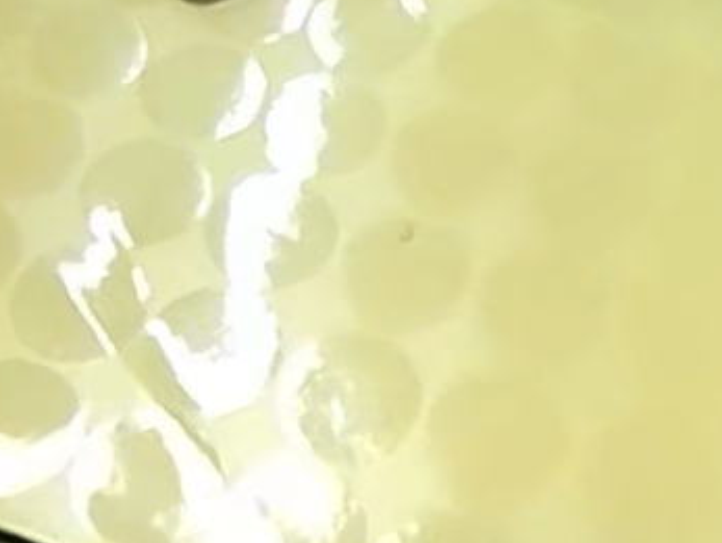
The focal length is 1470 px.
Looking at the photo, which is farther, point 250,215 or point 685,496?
point 250,215

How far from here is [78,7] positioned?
14.49 inches

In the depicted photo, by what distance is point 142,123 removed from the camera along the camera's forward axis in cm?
35.2

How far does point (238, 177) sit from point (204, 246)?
2.0 centimetres

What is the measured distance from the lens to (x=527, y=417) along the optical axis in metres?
0.31

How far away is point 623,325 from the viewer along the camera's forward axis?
1.052 ft

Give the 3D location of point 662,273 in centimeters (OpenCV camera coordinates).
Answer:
(6.7, 0.0, 32.6)

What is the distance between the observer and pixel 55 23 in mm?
365

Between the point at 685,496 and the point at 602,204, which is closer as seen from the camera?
the point at 685,496

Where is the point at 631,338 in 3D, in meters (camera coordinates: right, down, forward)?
(0.058, 0.014, 0.319)

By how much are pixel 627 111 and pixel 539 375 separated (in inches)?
2.88

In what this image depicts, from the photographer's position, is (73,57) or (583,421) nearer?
(583,421)

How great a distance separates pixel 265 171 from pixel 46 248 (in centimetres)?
5.3

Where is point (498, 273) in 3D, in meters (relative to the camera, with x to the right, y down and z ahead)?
(0.031, 0.000, 0.329)

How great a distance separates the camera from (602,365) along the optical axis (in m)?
0.32

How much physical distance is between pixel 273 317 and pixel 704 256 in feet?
0.32

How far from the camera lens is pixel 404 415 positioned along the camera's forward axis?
315 millimetres

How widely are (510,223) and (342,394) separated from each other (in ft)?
0.18

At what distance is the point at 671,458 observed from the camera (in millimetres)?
305

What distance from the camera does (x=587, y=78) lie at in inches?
13.99
